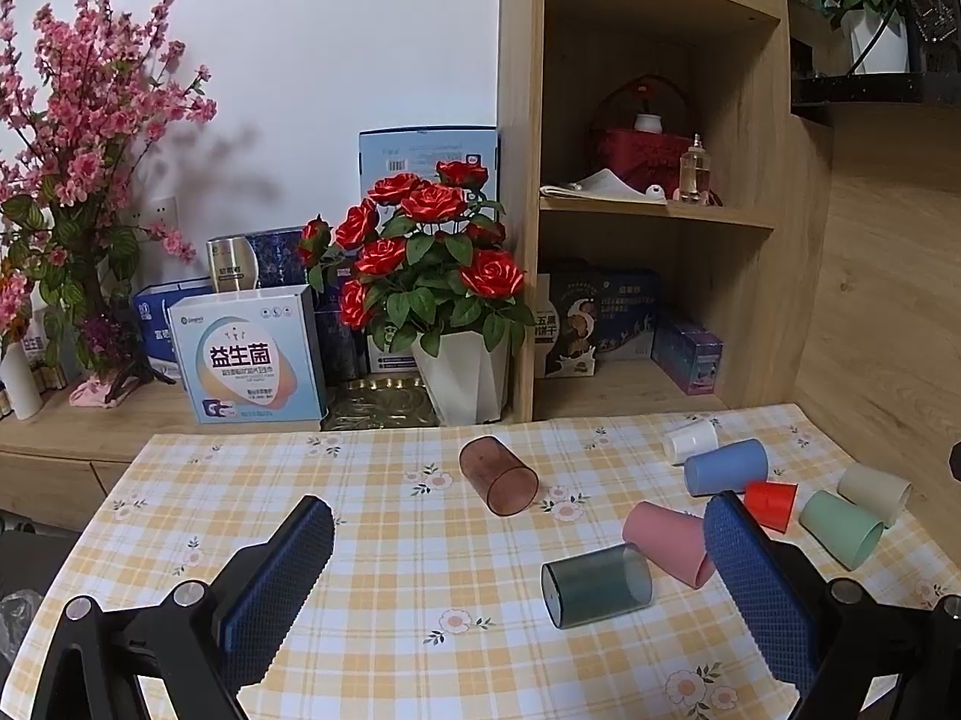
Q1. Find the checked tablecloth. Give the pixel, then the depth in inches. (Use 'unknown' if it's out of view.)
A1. (x=400, y=623), 15.2 inches

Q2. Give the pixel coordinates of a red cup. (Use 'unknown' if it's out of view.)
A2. (x=771, y=504)

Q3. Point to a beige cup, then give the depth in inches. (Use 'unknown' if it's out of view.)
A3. (x=874, y=494), 18.7 inches

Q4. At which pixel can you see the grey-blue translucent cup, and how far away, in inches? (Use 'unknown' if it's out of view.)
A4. (x=596, y=587), 14.8 inches

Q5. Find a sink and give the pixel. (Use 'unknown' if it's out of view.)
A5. unknown

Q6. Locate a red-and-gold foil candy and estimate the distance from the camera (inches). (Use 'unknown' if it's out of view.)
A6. unknown

